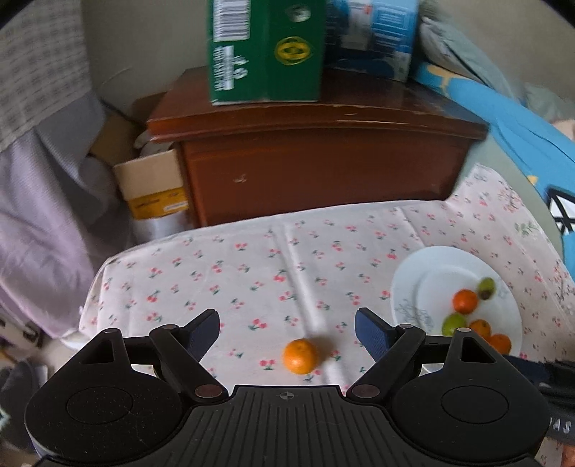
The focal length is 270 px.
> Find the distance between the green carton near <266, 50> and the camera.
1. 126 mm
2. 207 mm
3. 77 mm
2
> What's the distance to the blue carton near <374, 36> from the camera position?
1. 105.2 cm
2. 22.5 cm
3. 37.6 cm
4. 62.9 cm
3
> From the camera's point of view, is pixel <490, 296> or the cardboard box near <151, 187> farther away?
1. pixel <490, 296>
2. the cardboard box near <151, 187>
2
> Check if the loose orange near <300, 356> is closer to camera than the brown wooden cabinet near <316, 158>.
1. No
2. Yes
2
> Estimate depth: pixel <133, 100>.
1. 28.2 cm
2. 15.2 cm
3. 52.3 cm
3
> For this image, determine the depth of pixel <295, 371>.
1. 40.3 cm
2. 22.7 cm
2
